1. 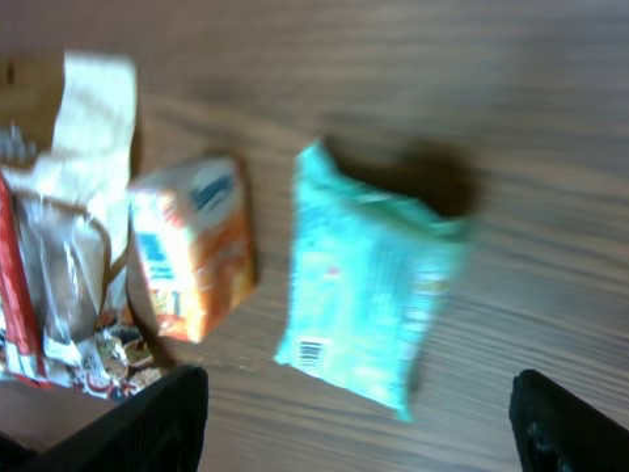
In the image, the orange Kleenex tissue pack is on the left.
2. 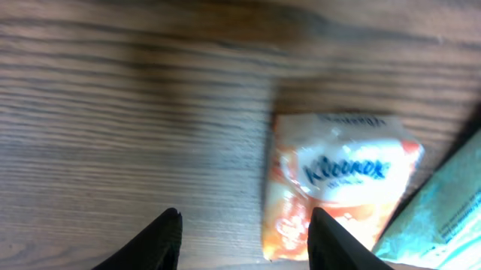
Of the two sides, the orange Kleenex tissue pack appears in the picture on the right.
